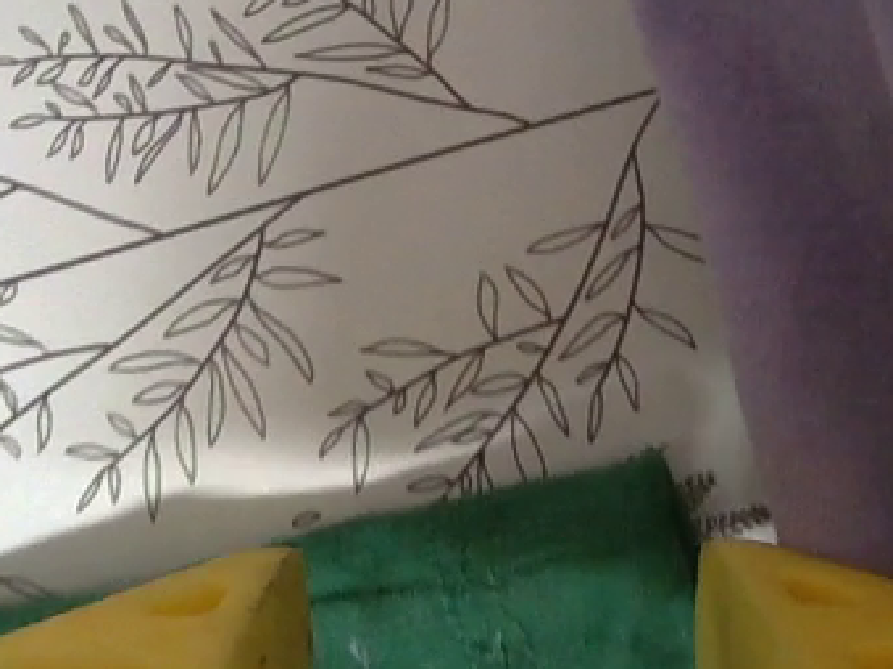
The fern-print table cover at pixel (156, 159): left or right of the hand?
Answer:
left
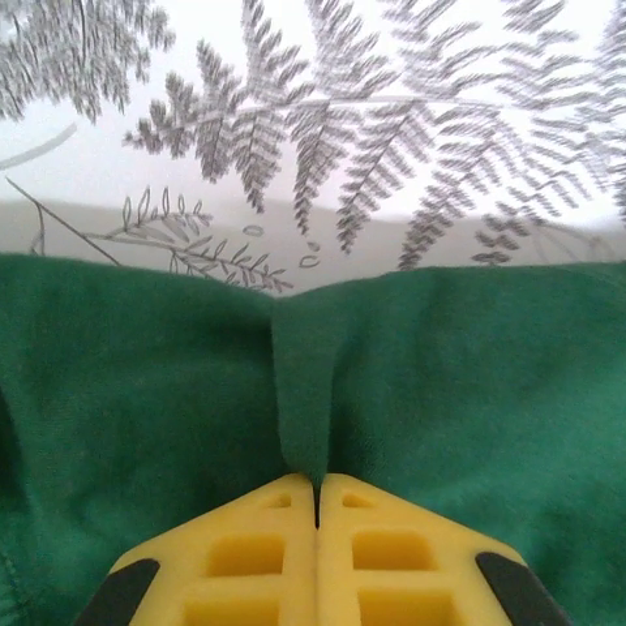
The green cloth at pixel (77, 407): left or right of the hand?
Answer:
left
